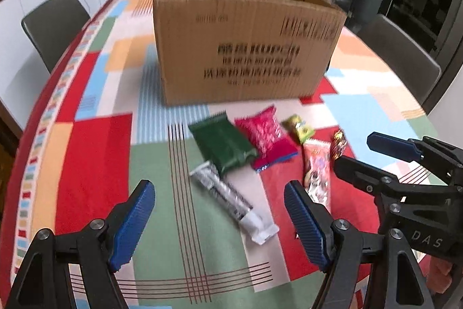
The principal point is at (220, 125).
Determine the vector, in cm, from the camera's origin to the dark green packet, with components along x right, y up, z backward.
0.3, -1.8, -23.2
